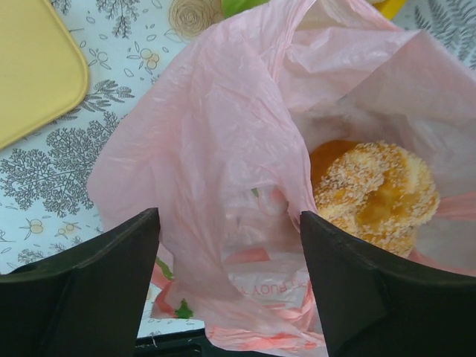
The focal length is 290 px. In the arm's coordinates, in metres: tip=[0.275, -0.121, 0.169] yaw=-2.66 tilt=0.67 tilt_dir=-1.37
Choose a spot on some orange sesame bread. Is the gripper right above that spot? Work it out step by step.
Orange sesame bread: at (375, 193)
Where the gripper would land: (229, 216)
Offset right in the picture ~ 0.153 m
Offset up in the picture ~ -0.020 m, after correcting for the viewing angle (in raw pixels, the point is above the landing spot)
Picture right, in the arm's axes = (cos(yaw), sin(yaw)) = (cos(-2.66), sin(-2.66)) = (-0.886, -0.463)
Picture up, in the arm's axes = (-sin(yaw), cos(yaw)) = (0.463, -0.886)
Move = offset right * picture right + offset up * picture up = 0.153 * (-0.886, -0.463) + (-0.020) * (0.463, -0.886) = (-0.145, -0.053) m
Target = tip + move = (0.275, -0.121) + (-0.145, -0.053) = (0.130, -0.174) m
Distance to move = sqrt((-0.145)**2 + (-0.053)**2) = 0.154 m
Lined up (within 0.02 m)? 0.154 >= 0.02, so no
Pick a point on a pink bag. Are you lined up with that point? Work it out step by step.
Pink bag: at (223, 134)
Where the gripper would land: (229, 216)
Offset right in the picture ~ -0.004 m
Offset up in the picture ~ 0.042 m
Picture right, in the arm's axes = (cos(yaw), sin(yaw)) = (cos(-2.66), sin(-2.66)) = (-0.886, -0.463)
Picture up, in the arm's axes = (-sin(yaw), cos(yaw)) = (0.463, -0.886)
Move = offset right * picture right + offset up * picture up = -0.004 * (-0.886, -0.463) + 0.042 * (0.463, -0.886) = (0.023, -0.035) m
Target = tip + move = (0.275, -0.121) + (0.023, -0.035) = (0.298, -0.156) m
Distance to move = sqrt(0.023**2 + (-0.035)**2) = 0.042 m
Lined up (within 0.02 m)? 0.042 >= 0.02, so no
